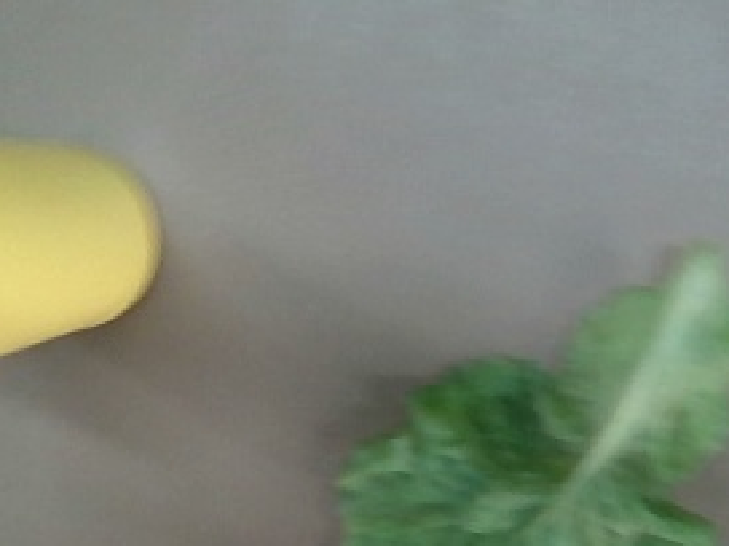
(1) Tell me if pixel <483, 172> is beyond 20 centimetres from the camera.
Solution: yes
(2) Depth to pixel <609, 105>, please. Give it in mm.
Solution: 342 millimetres
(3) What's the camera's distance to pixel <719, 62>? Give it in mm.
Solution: 335 millimetres
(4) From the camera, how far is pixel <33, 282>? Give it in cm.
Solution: 28.4 centimetres
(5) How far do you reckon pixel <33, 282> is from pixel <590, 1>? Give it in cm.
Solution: 19.5 centimetres
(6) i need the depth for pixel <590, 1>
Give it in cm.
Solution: 34.0 centimetres
